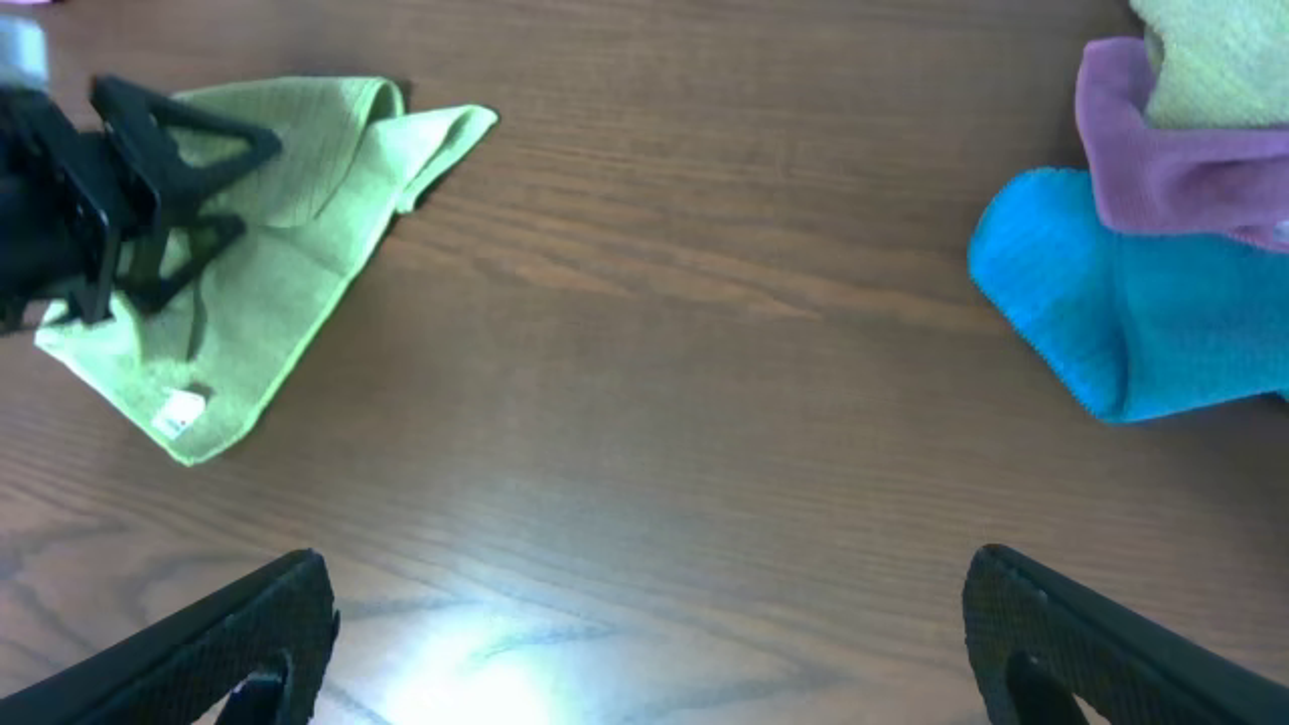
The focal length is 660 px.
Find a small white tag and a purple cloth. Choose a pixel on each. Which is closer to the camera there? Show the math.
Small white tag: at (182, 411), depth ≈ 40.1 cm
Purple cloth: at (1183, 182), depth ≈ 30.5 cm
Comparison: 30.5 < 40.1
Closer: purple cloth
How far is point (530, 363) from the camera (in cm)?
37.8
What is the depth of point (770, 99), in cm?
39.5
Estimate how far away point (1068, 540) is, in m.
0.316
